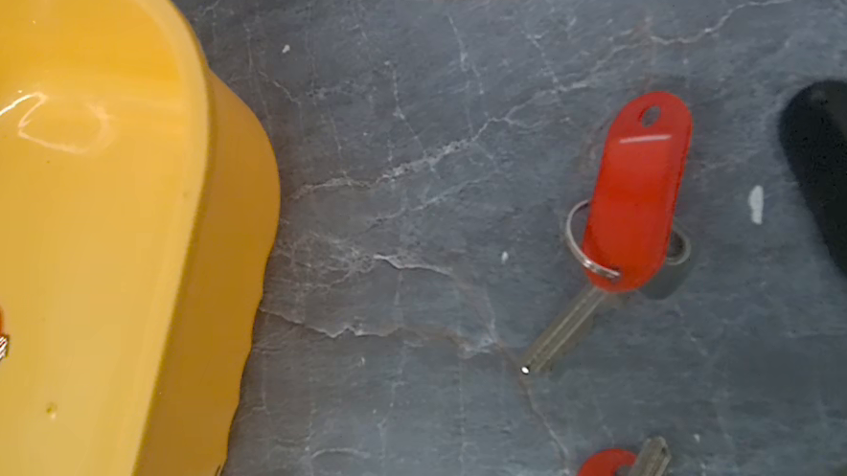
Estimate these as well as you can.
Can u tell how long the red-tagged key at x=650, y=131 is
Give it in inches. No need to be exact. 2 inches.
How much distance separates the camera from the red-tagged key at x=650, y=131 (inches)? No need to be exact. 6 inches.
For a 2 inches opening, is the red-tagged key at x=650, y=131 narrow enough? Yes.
